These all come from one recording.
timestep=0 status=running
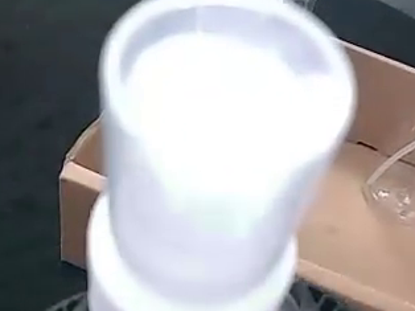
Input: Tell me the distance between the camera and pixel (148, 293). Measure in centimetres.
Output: Approximately 8.5 cm
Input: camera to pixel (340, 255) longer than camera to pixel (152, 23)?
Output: Yes
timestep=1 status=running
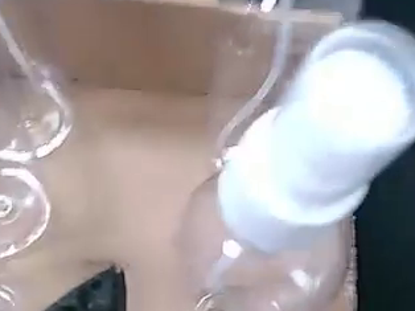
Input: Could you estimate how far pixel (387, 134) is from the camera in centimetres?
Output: Approximately 9.1 cm
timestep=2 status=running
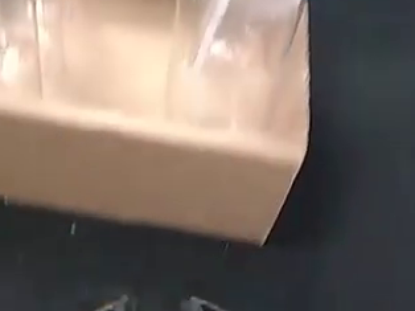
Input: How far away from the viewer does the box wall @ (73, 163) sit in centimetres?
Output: Approximately 21.5 cm
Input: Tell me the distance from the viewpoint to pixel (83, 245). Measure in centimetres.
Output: Approximately 21.2 cm
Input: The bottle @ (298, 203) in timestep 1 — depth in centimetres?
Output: Approximately 11.2 cm
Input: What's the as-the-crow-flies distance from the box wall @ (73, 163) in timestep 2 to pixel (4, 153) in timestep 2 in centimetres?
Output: Approximately 2.4 cm
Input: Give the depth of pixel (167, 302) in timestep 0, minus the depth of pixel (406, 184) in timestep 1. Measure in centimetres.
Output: -15.9 cm
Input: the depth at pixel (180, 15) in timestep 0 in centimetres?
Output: Approximately 8.0 cm
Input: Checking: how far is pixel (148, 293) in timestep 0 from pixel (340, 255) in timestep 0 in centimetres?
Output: Approximately 19.7 cm
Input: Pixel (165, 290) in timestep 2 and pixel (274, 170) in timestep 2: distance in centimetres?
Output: Approximately 5.6 cm
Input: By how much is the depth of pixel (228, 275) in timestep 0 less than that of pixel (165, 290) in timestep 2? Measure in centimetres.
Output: 12.3 cm
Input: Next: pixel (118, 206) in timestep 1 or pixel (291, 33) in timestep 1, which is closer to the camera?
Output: Pixel (291, 33) in timestep 1
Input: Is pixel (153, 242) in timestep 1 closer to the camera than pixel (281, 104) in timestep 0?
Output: No
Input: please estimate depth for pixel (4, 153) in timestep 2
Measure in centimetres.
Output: Approximately 21.3 cm
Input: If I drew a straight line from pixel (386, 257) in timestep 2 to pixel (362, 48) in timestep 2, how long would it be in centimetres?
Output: Approximately 11.9 cm
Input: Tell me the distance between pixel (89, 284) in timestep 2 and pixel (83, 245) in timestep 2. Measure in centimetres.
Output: Approximately 1.6 cm
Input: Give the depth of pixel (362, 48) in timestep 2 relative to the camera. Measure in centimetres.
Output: Approximately 30.2 cm
